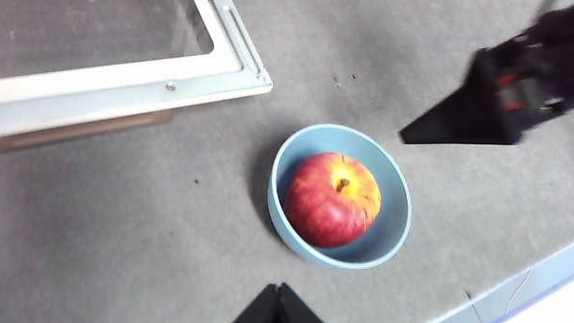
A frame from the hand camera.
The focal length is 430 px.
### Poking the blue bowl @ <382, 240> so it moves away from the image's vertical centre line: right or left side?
left

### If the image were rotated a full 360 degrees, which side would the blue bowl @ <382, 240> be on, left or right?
right

